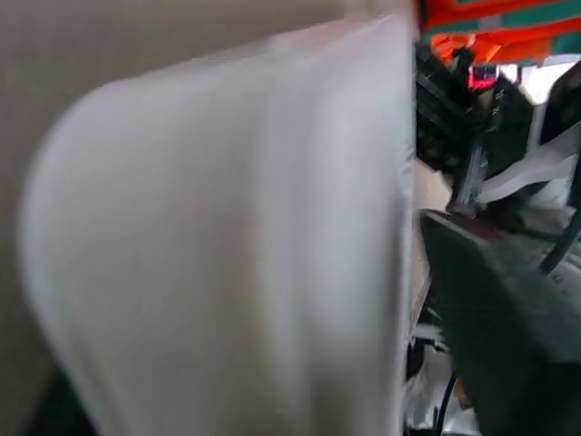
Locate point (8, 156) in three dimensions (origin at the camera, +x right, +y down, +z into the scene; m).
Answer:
(-0.050, -0.011, 0.072)

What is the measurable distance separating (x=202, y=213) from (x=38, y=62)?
4.2 cm

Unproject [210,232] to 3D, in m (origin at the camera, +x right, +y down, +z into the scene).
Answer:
(-0.015, 0.003, 0.076)

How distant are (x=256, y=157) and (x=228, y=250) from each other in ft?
0.066

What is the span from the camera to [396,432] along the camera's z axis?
8.3cm

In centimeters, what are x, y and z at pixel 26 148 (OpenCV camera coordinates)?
(-4.8, -1.3, 7.4)

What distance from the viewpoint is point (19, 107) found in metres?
0.073

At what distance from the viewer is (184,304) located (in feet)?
0.244

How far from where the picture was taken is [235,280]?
7.5 cm

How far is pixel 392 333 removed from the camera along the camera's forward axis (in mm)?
81

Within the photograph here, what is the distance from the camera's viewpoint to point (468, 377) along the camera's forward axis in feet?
0.238

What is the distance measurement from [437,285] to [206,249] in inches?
1.86

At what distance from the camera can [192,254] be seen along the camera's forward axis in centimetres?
7.6

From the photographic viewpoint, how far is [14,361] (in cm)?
7.4

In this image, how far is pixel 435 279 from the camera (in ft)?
0.287

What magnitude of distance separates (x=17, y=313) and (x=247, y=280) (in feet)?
0.142

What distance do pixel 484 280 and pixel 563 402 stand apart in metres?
0.021
